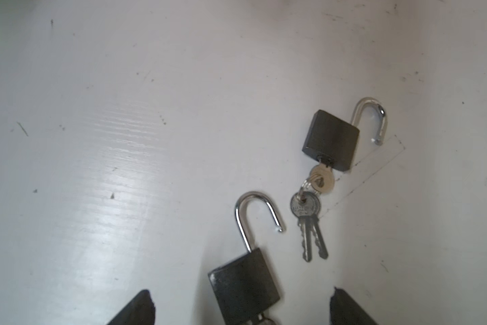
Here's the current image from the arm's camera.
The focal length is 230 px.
Which side should I shove the dark padlock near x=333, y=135 from, left or right, so it slides out of the frame across the closer side edge?
Answer:
left
Which one, the shackle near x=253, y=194 or the dark padlock, is not the rightmost of the two?
Answer:
the shackle
Reading the photo as a north-up map, which of the shackle or the dark padlock would you reach first when walking in from its southern edge?
Answer:
the shackle
